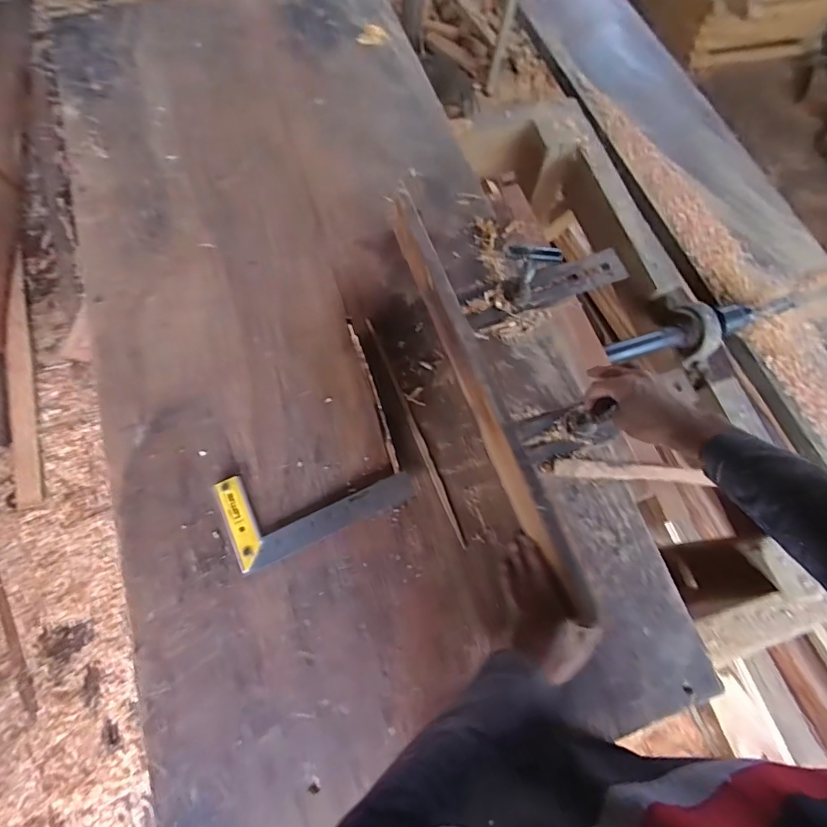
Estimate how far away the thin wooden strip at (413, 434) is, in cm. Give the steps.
Endpoints: (365, 321), (462, 547)
Actual span ≈ 37.3 cm
Span in pixels = √((462 − 365)² + (547 − 321)²) = 246 px
Focal length ≈ 460 px
Distance = focal length × actual span ÷ span in pixels = 460 × 37.3 ÷ 246 = 69.7 cm
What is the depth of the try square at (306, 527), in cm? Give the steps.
Endpoints: (230, 539), (410, 476)
Actual span ≈ 27.1 cm
Span in pixels = √((410 − 230)² + (539 − 476)²) = 191 px
Distance = focal length × actual span ÷ span in pixels = 460 × 27.1 ÷ 191 = 65.3 cm
